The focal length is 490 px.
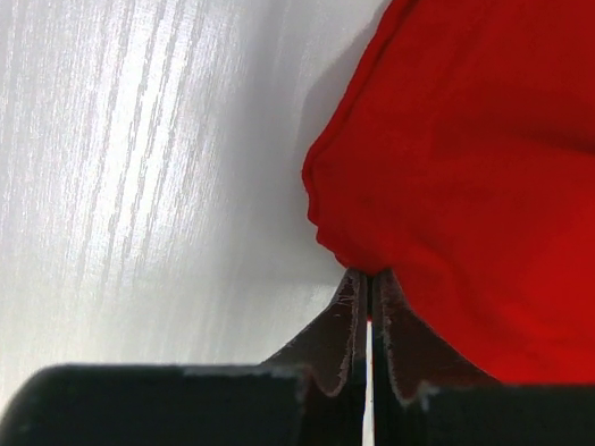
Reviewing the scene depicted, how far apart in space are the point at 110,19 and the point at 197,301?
78 mm

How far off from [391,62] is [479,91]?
0.087 feet

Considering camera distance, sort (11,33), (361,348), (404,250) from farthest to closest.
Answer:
1. (404,250)
2. (11,33)
3. (361,348)

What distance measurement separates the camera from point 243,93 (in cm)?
12.7

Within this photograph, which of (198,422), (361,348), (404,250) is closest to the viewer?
(198,422)

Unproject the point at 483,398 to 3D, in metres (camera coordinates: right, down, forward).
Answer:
(0.013, 0.012, 0.032)

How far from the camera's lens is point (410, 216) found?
14.2 centimetres

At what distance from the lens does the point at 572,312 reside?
0.540 feet

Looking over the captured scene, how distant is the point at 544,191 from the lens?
14.3 cm

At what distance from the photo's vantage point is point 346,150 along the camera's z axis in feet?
0.435

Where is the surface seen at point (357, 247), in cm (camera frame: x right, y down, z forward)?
(1.8, 0.7, 14.5)

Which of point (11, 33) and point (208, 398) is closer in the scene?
point (208, 398)

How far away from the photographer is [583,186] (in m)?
0.142

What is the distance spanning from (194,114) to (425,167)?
2.47 inches

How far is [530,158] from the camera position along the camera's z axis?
5.43 inches

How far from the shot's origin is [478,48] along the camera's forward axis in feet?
0.409

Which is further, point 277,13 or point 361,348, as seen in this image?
point 277,13

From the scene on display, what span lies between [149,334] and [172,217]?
0.039 meters

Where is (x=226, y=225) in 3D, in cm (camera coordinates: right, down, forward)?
(-1.9, 0.1, 14.1)

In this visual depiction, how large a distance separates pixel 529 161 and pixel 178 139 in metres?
0.099

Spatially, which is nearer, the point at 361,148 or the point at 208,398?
the point at 208,398

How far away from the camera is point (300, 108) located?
129mm

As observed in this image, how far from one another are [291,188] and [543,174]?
0.076 metres
